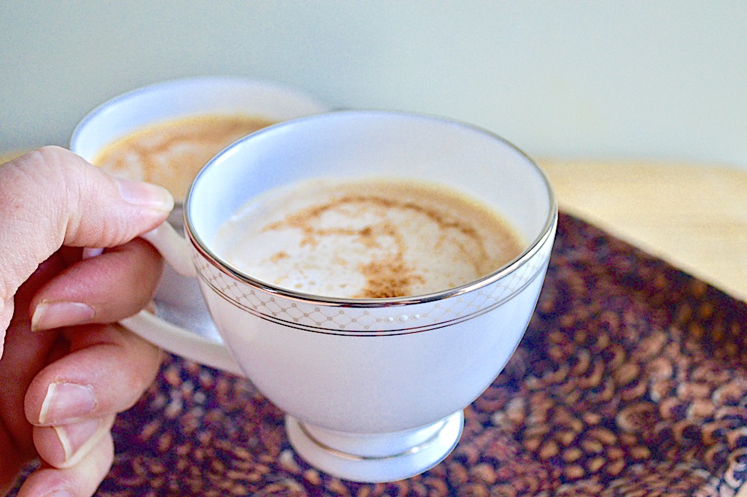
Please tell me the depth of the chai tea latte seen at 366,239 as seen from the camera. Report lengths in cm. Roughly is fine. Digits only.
32
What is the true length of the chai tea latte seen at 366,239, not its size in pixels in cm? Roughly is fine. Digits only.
9
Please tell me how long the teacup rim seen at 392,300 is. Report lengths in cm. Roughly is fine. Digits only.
9
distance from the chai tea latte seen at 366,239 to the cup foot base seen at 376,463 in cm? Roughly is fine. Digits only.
6
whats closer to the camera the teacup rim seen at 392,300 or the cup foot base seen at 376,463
teacup rim
